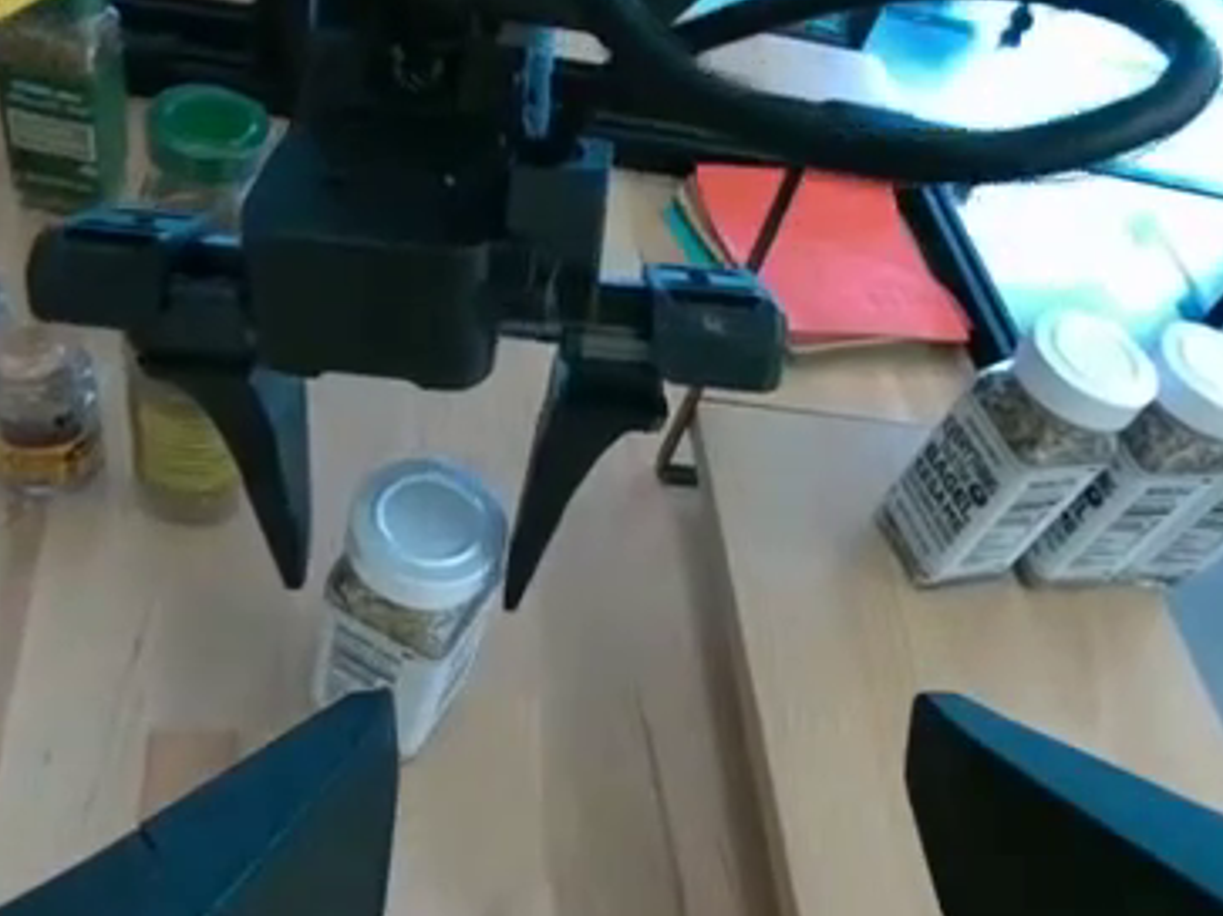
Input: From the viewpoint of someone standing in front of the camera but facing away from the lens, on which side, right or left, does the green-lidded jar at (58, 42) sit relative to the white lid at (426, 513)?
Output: left
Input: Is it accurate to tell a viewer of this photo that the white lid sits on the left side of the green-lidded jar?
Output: no
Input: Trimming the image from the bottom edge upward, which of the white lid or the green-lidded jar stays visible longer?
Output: the green-lidded jar
